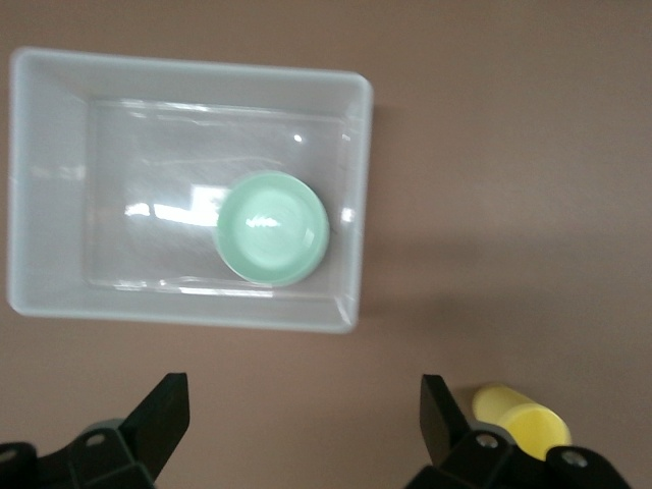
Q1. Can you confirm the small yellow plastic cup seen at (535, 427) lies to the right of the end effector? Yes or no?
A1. Yes

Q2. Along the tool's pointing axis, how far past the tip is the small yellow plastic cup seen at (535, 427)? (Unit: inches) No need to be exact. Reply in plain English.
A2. Along where the gripper points, the separation between its tips and the small yellow plastic cup seen at (535, 427) is 10 in.

